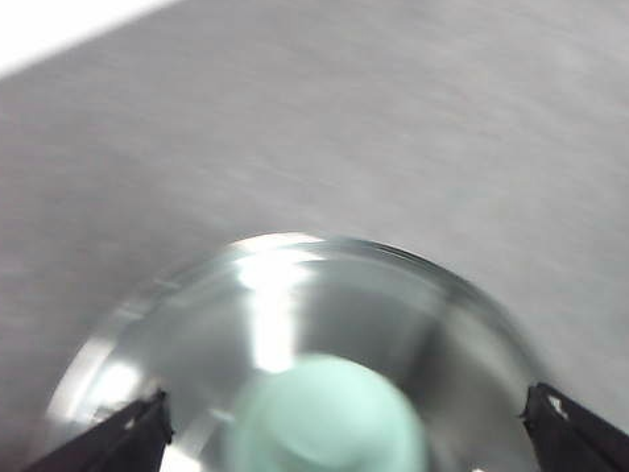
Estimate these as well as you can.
Prompt: Which way, and how far, should the hand shift sideways to be centered on the lid?
Response: Best guess: 9mm to the left.

Prompt: What's the approach distance from the fingertips to the lid?
Response: 19mm from the fingertips.

